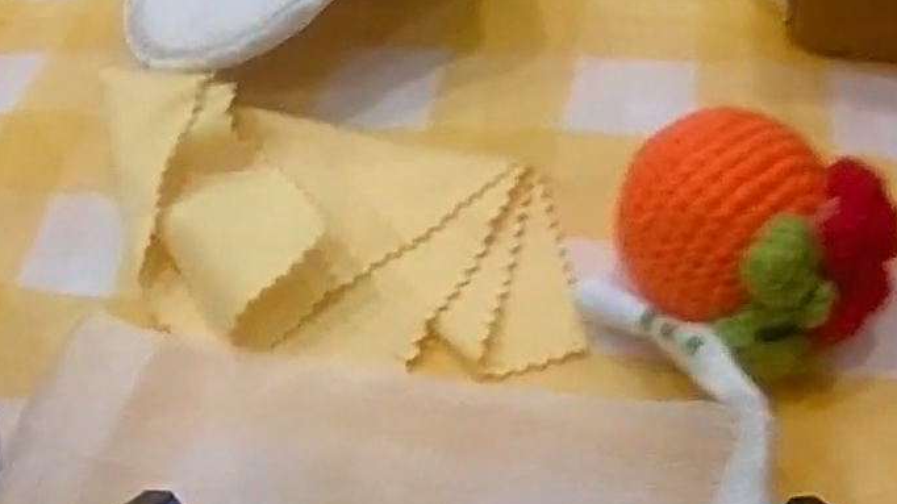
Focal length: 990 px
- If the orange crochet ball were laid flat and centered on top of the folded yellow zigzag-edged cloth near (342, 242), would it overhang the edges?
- No
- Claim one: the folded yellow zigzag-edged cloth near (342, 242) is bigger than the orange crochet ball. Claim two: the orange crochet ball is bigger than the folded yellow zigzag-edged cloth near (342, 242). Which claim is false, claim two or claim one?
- Claim two
